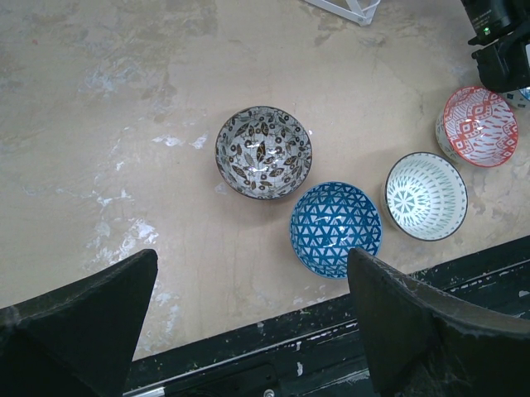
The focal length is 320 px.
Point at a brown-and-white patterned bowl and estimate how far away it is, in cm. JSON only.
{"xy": [263, 153], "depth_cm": 43.7}
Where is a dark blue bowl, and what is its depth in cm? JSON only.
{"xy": [335, 219], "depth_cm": 43.5}
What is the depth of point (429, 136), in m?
0.495
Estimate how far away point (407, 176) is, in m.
0.447
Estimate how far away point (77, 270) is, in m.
0.387
